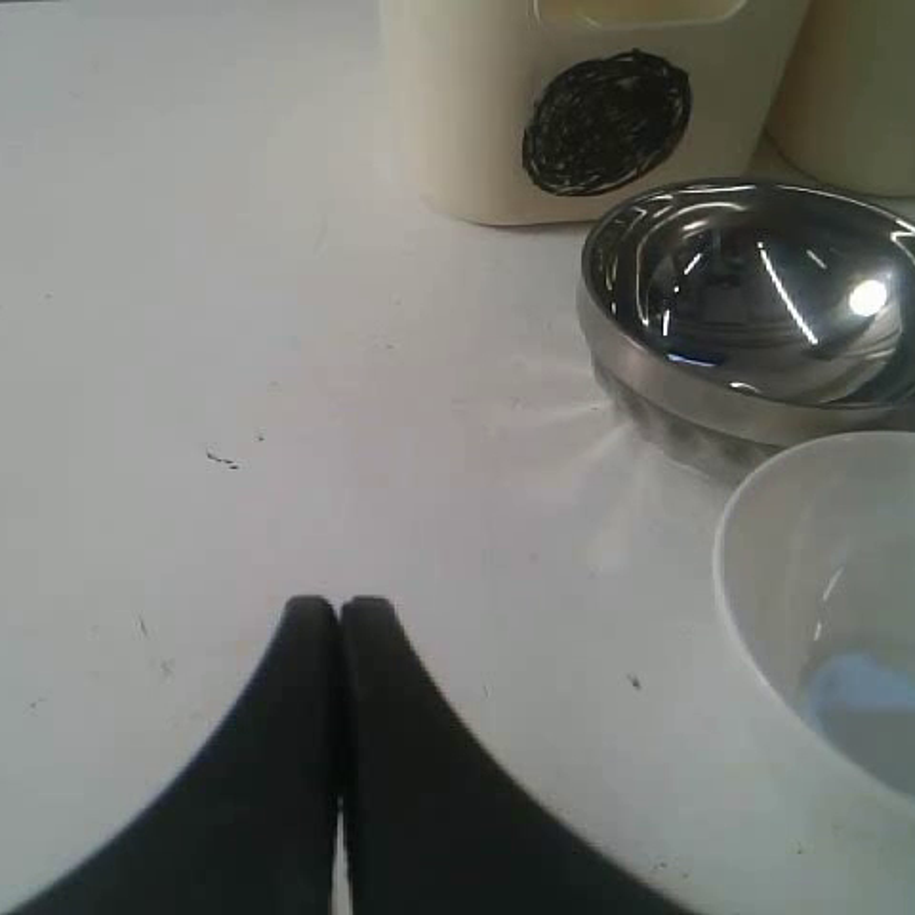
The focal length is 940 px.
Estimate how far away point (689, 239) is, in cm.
31.5
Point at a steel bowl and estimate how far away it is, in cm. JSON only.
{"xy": [757, 315], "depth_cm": 31.2}
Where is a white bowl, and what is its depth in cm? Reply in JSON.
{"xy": [843, 610], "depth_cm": 24.1}
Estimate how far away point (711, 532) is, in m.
0.273
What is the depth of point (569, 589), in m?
0.260
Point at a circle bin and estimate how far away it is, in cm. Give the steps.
Position in the image: (576, 115)
Opposite edges: (393, 112), (767, 112)
Apparent size = 767 − 393 = 374 px
Physical size ≈ 14.6 cm
Distance = focal length × physical size ÷ apparent size = 940 × 14.6 ÷ 374 = 36.7 cm
